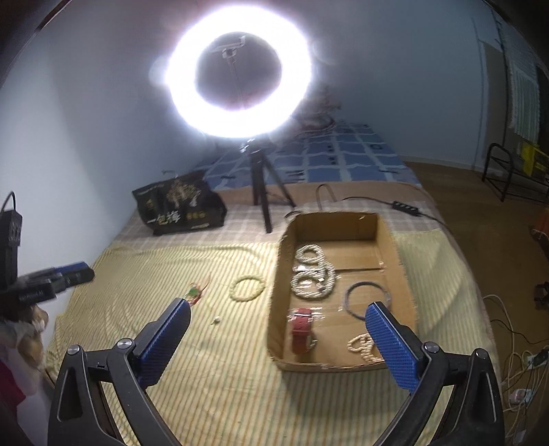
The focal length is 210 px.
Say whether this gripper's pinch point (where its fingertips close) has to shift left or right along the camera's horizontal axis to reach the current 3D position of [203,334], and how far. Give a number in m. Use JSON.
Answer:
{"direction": "left", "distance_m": 0.115}

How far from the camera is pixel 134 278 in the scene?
41.5 centimetres

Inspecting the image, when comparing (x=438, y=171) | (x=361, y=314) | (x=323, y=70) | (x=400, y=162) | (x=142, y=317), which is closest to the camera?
(x=361, y=314)

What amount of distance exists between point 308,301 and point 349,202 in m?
0.298

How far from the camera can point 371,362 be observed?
0.699 ft

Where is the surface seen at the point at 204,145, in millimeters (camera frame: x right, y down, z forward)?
(-419, -548, 1105)

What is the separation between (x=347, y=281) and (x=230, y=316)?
0.647 ft

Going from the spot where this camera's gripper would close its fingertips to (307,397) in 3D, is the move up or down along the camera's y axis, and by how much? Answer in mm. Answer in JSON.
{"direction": "down", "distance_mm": 159}

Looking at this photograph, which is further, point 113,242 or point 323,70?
point 323,70

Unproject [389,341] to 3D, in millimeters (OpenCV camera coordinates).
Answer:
(52, 47, 78)

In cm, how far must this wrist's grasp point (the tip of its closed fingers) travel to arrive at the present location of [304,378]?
17.5

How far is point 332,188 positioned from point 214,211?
327mm

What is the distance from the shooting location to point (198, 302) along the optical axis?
345 mm

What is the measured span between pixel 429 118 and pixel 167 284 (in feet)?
6.460

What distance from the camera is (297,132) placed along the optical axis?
3.498ft

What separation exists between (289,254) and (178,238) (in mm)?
312

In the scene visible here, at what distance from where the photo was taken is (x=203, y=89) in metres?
0.322

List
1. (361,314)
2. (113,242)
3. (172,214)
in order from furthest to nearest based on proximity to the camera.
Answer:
1. (113,242)
2. (172,214)
3. (361,314)

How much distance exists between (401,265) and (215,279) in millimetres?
316

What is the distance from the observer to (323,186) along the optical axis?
0.585 metres

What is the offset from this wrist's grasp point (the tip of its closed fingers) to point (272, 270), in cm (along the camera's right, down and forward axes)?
(-0.7, 2.0, 24.8)

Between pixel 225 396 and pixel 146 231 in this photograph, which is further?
pixel 146 231

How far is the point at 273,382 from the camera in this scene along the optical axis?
8.96 inches

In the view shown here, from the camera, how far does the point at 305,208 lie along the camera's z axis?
511 mm

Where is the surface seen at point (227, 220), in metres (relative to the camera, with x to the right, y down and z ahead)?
(-0.123, -0.047, 0.532)

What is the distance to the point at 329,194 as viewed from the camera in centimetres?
54.6

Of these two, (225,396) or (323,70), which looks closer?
(225,396)
